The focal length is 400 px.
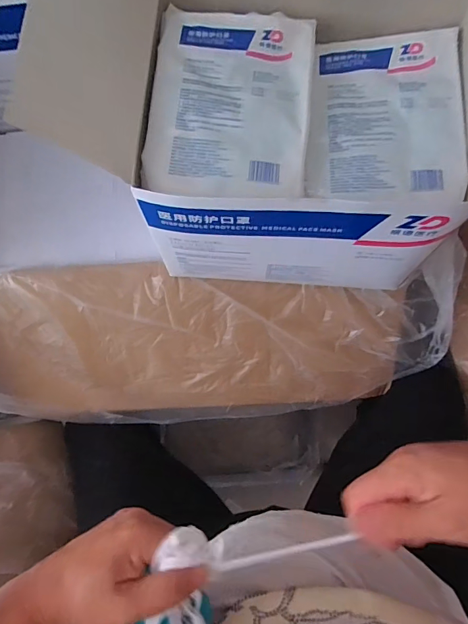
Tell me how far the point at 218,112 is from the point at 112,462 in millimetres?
423

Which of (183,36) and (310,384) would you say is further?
(310,384)

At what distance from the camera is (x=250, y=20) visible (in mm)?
368

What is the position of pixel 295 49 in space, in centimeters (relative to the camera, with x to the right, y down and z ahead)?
(5.0, -21.7, 35.9)

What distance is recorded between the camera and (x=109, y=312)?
48.4 cm

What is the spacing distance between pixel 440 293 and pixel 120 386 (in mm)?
403

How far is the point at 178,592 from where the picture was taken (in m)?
0.22

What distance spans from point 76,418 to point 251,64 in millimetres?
427

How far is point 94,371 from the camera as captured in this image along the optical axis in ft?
1.66

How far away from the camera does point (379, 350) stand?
1.672 ft

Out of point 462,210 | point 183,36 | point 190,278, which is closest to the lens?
point 462,210

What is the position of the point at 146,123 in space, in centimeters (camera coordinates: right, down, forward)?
(-7.2, -15.0, 33.0)

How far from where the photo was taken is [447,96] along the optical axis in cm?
35.4

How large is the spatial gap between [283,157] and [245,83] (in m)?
0.07

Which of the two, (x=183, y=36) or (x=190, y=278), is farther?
(x=190, y=278)

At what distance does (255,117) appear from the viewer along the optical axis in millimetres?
335

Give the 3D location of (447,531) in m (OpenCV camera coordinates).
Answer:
(0.117, 0.121, 0.214)

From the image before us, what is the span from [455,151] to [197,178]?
8.10 inches

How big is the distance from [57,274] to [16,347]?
0.12 meters

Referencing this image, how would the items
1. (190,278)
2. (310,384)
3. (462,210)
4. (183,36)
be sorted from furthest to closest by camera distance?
(310,384) > (190,278) > (183,36) > (462,210)

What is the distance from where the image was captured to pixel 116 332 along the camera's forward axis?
1.623 ft

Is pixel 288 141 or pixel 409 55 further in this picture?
pixel 409 55

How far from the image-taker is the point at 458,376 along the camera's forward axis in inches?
21.82
